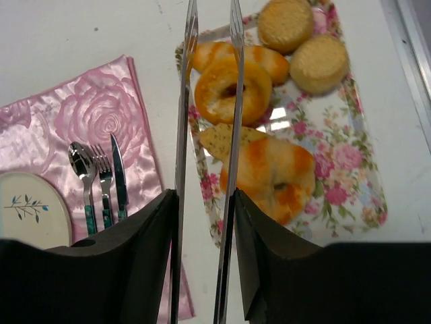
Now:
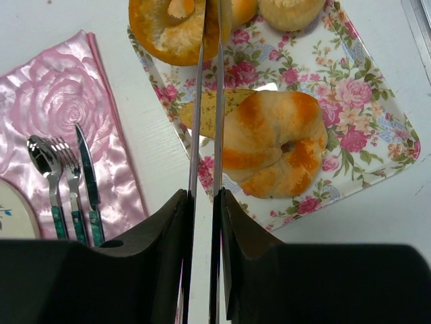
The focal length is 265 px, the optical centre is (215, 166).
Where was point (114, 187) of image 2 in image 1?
[141, 190]
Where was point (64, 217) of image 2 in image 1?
[95, 215]
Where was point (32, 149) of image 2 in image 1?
[73, 154]
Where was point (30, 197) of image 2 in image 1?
[65, 195]
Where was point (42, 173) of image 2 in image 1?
[78, 175]
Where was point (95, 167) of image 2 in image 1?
[126, 172]
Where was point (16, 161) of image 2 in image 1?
[56, 163]
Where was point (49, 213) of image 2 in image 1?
[82, 210]
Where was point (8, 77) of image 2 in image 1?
[55, 90]
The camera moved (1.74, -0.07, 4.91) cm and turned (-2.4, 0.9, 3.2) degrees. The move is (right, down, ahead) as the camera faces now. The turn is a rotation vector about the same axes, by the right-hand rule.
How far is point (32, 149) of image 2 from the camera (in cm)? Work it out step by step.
In image 1: (73, 154)
Lens distortion: small
With the camera's turn undone = (73, 154) rotated by (2.4, -0.9, -3.2) degrees = (67, 151)
Shift in x = 67 − 32 = 35 px
Pixels from centre = 67 − 215 = -148 px
Depth = (focal length × move right − pixels from centre × move ahead) ÷ shift = (265 × 1.74 − (-148) × 4.91) ÷ 35 = (461.1 − (-726.68)) ÷ 35 = 1187.78 ÷ 35 = 33.9 cm
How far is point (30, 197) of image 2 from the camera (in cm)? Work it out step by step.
In image 1: (65, 195)
Lens distortion: small
With the camera's turn undone = (65, 195) rotated by (2.4, -0.9, -3.2) degrees = (62, 192)
Shift in x = 62 − 30 = 32 px
Pixels from centre = 62 − 215 = -153 px
Depth = (focal length × move right − pixels from centre × move ahead) ÷ shift = (265 × 1.74 − (-153) × 4.91) ÷ 32 = (461.1 − (-751.23)) ÷ 32 = 1212.33 ÷ 32 = 37.9 cm
